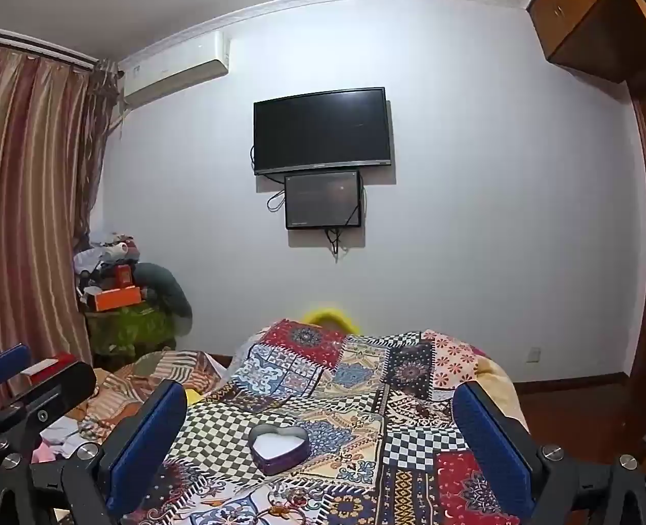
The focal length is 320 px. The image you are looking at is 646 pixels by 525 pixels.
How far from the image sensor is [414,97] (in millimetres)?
1512

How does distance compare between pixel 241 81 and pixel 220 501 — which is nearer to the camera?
pixel 220 501

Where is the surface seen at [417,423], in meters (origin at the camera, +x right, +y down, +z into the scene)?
(0.189, 0.312, 0.546)

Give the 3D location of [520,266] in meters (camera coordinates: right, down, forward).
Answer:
(1.075, -0.004, 1.482)

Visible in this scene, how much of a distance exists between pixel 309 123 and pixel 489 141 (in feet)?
3.17

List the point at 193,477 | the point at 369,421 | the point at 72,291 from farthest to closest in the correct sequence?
the point at 72,291 > the point at 369,421 > the point at 193,477

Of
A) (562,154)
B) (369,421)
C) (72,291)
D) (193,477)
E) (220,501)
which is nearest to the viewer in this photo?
(220,501)

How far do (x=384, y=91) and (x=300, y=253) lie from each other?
39.46 inches

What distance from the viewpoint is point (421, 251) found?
5.235ft

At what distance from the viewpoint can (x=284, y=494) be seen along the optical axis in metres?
0.33

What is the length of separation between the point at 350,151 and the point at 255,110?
608mm

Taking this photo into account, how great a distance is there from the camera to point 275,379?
77.8 cm

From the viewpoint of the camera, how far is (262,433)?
479mm

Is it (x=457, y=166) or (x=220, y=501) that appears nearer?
(x=220, y=501)

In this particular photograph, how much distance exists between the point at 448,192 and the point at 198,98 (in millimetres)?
1646

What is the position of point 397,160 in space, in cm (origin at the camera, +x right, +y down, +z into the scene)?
(39.1, -53.9, 157.1)

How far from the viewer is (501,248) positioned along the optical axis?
1497 mm

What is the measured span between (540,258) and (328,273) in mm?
1204

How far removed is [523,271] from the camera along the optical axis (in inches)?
58.25

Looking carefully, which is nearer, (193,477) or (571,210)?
(193,477)

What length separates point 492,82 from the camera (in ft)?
4.59

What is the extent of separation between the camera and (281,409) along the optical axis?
60.5cm

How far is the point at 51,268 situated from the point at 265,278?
1.40 m
